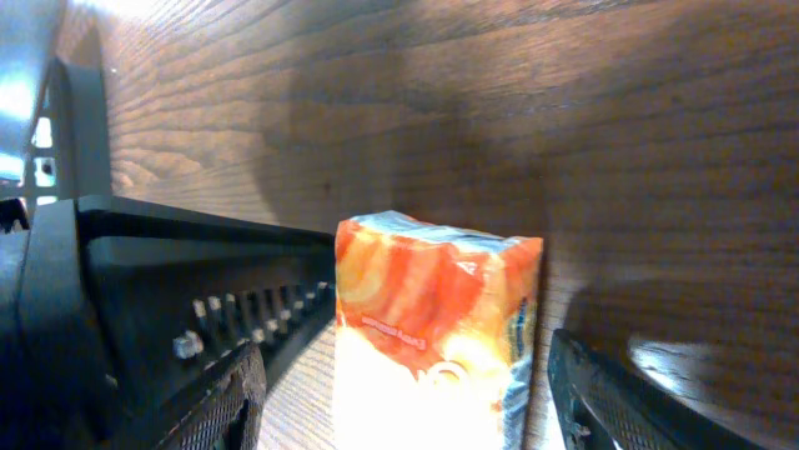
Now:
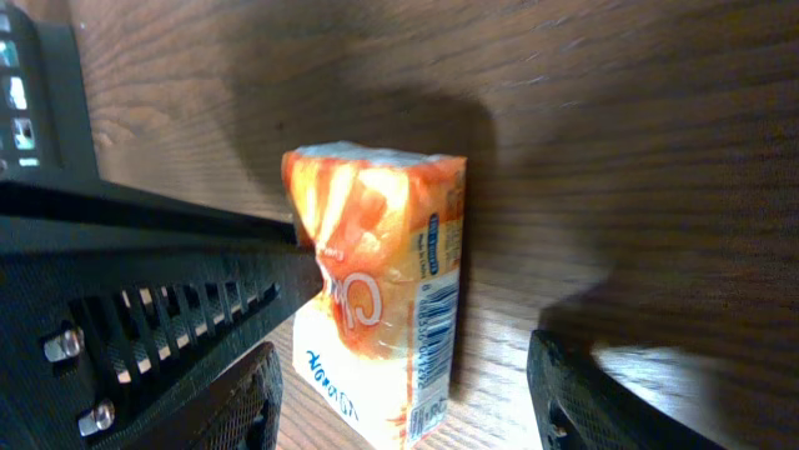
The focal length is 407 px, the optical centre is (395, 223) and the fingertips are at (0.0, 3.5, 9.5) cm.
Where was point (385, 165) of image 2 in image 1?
[476, 252]
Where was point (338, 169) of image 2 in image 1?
[418, 251]
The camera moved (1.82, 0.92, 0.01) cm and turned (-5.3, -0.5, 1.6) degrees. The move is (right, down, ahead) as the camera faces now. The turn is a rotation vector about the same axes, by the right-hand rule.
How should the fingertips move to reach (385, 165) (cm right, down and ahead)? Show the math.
Same point in image 1: (476, 252)
Lens distortion: small
Without the rotation = (476, 252) rotated by (5.3, 0.5, -1.6) degrees = (480, 212)
Disparity in x = 480 - 385 = 95 px
Pixels from centre = 480 - 395 = 85 px
Depth = (focal length · move right - pixels from centre · move ahead) / disparity = (407 · 1.82 - 85 · 0.01) / 95 = (740.74 - 0.85) / 95 = 739.89 / 95 = 7.8 cm
Right of the camera = (x - centre x) · depth / focal length = (385 - 395) · 7.8 / 407 = -0.2 cm
Down from the camera = (y - centre y) · depth / focal length = (165 - 223) · 7.8 / 407 = -1.1 cm
From the fingertips = (right, down, depth) - fingertips = (-0.2, -1.1, 7.8) - (0.0, 3.5, 9.5) = (-0.2, -4.6, -1.7) cm
Between the fingers? no
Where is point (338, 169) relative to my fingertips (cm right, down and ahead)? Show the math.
Same point in image 1: (418, 251)
Lens distortion: small
Without the rotation = (418, 251) rotated by (5.3, 0.5, -1.6) degrees = (422, 213)
Disparity in x = 422 - 338 = 84 px
Pixels from centre = 422 - 395 = 27 px
Depth = (focal length · move right - pixels from centre · move ahead) / disparity = (407 · 1.82 - 27 · 0.01) / 84 = (740.74 - 0.27) / 84 = 740.47 / 84 = 8.8 cm
Right of the camera = (x - centre x) · depth / focal length = (338 - 395) · 8.8 / 407 = -1.2 cm
Down from the camera = (y - centre y) · depth / focal length = (169 - 223) · 8.8 / 407 = -1.2 cm
From the fingertips = (right, down, depth) - fingertips = (-1.2, -1.2, 8.8) - (0.0, 3.5, 9.5) = (-1.2, -4.7, -0.7) cm
Between the fingers? no
